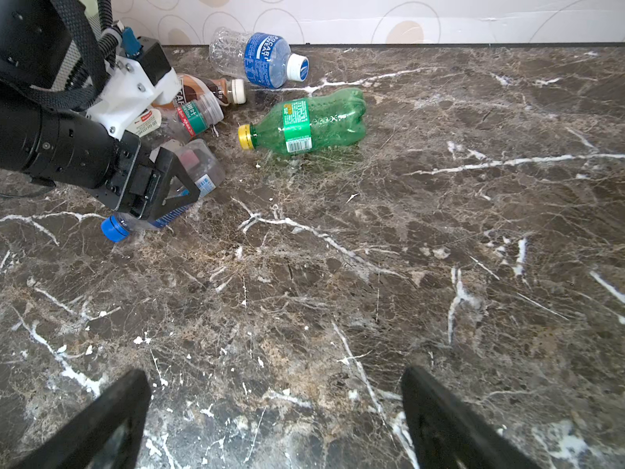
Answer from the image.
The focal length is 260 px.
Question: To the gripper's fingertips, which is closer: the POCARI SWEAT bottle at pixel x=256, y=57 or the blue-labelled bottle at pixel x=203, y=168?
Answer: The blue-labelled bottle

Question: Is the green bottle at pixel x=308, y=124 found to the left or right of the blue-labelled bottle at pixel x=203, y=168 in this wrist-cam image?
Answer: Right

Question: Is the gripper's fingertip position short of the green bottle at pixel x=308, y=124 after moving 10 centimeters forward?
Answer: Yes

